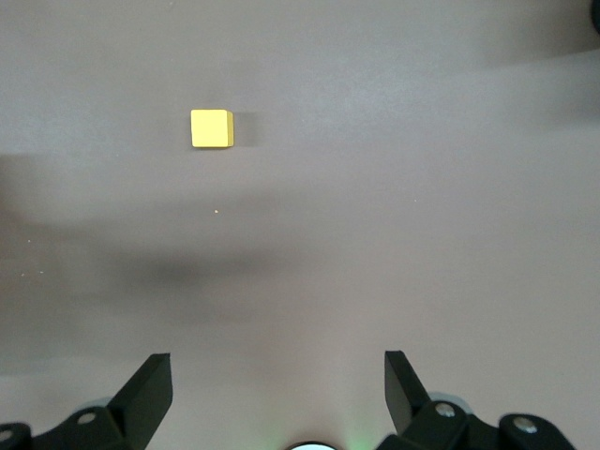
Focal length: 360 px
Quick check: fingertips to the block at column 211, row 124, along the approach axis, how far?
341 mm
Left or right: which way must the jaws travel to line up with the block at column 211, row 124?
left
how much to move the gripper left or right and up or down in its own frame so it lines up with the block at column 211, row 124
left by 107 mm, up by 158 mm
